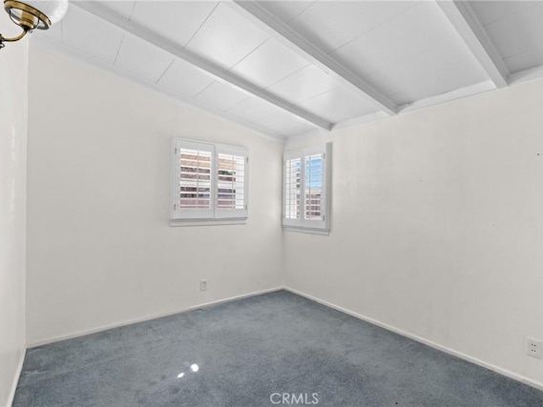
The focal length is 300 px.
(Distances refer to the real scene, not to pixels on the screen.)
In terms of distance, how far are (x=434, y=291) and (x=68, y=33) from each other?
3.62 m

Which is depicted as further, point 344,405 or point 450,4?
point 344,405

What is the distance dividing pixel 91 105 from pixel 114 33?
0.77 m

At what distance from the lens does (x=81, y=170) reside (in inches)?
108

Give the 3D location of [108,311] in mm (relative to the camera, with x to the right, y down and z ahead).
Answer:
(-1543, 1023, 2889)

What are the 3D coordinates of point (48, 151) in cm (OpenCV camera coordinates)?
(-188, -44, 259)

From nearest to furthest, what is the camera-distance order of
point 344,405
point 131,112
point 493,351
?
point 344,405 → point 493,351 → point 131,112

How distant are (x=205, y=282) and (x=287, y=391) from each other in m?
1.81

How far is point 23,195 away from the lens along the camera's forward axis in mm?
2353

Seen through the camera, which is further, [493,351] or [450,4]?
[493,351]

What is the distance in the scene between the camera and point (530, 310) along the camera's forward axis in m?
1.95

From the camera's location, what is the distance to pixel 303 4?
5.66ft

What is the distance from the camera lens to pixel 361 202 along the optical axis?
3122 millimetres

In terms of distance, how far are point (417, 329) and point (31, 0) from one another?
10.3 ft

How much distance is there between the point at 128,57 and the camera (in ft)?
8.53

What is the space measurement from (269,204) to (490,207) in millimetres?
2508

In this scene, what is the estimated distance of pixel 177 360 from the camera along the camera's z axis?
2308mm

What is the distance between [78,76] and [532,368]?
4.19 m

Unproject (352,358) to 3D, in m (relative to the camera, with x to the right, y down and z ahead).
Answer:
(0.63, 1.21, 2.30)

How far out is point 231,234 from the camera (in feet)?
12.1

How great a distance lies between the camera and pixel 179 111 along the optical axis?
3.29 m

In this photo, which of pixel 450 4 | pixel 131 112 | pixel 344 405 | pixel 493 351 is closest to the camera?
pixel 450 4

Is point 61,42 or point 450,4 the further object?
point 61,42
